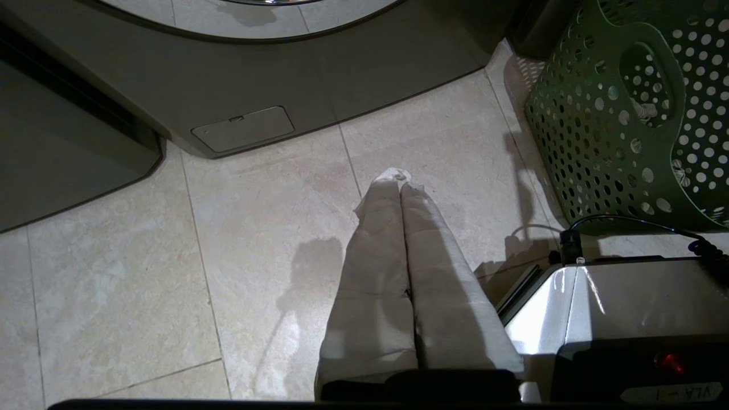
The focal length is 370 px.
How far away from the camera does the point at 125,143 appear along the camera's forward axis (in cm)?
64.3

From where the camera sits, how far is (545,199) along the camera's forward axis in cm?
74.1

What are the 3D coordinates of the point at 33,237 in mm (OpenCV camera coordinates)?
(-667, 57, 742)

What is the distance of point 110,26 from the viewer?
379 mm

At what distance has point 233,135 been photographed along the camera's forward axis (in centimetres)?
67.4

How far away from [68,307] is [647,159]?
0.995 meters

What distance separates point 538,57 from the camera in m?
0.792

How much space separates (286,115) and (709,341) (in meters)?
0.684

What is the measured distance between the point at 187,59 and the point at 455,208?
1.726 feet

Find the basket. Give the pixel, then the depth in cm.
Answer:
(597, 142), 53.6 cm

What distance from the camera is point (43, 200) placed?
2.222 ft

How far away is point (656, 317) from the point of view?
44.4 cm

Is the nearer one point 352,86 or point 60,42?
point 60,42

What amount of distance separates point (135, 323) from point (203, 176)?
311mm

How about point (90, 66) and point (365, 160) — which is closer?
point (90, 66)

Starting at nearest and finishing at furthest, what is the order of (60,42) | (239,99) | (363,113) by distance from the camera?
(60,42) → (239,99) → (363,113)

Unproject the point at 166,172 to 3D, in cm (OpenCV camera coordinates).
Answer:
(-40.7, -7.6, 76.0)

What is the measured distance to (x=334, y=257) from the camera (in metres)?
0.729
